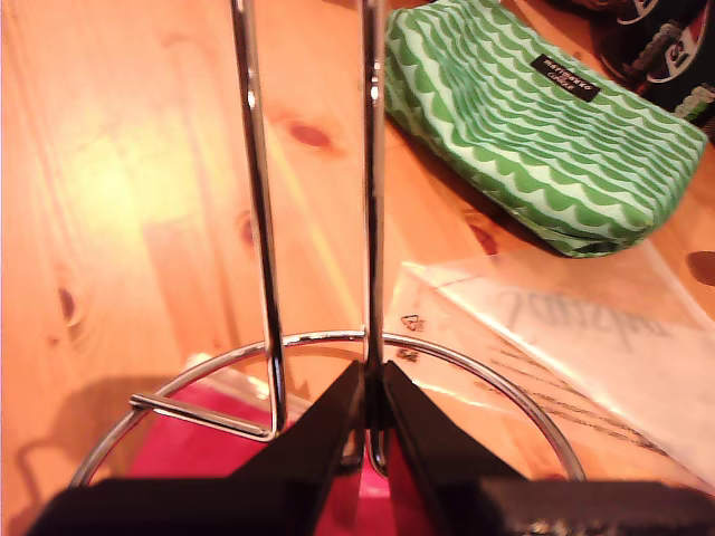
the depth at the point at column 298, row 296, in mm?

~274 millimeters

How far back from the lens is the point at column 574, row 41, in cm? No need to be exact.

~44 centimeters

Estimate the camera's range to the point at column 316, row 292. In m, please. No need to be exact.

~0.28 meters

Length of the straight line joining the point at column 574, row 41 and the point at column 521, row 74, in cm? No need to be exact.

~11 centimeters

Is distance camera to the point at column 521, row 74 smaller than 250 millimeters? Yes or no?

no

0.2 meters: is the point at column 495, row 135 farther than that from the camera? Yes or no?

yes

